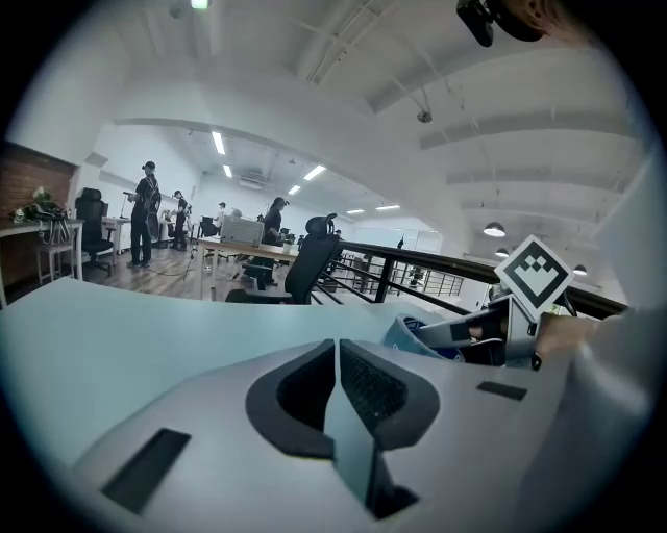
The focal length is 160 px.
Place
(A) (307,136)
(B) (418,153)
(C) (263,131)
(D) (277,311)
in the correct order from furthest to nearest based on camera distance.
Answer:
(B) (418,153) > (A) (307,136) > (C) (263,131) > (D) (277,311)

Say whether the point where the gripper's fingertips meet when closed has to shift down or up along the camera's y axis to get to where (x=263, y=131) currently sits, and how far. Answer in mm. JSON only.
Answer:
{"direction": "up", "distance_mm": 1767}

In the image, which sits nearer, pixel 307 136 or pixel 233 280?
pixel 307 136

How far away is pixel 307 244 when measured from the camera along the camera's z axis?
47.07 inches

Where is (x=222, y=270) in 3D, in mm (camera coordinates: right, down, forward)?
(-2299, 103, 2869)

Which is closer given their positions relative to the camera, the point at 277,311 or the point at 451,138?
the point at 277,311

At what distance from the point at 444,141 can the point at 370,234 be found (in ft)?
11.39

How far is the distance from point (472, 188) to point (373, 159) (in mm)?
3198

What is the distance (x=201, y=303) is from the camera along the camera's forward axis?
0.926 feet

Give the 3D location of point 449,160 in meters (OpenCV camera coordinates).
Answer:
(2.742, -2.476, 2.815)

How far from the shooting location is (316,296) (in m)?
1.97

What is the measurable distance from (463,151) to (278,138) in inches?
143.77

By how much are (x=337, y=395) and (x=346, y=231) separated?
221.55 inches

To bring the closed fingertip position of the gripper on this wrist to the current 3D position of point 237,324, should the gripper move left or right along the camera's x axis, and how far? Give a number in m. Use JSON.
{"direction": "left", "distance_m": 0.189}

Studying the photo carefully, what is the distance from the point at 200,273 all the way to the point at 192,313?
4.647ft

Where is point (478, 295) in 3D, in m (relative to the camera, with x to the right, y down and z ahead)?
(5.951, 1.233, 5.050)

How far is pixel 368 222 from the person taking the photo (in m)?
5.35

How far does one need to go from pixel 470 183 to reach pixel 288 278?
16.184 feet

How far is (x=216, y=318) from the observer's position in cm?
25.5

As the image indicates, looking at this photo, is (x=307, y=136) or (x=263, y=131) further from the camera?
(x=307, y=136)

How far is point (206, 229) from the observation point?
2.87 metres

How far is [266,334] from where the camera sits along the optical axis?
25.7 cm

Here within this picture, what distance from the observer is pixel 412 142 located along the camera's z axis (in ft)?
8.97

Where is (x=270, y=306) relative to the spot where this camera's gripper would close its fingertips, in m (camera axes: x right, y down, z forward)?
(-0.166, 0.050, 0.261)

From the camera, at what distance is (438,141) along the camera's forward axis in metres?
2.39

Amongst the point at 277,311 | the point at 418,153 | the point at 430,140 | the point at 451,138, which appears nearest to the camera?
the point at 277,311

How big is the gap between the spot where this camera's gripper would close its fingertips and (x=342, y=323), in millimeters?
278
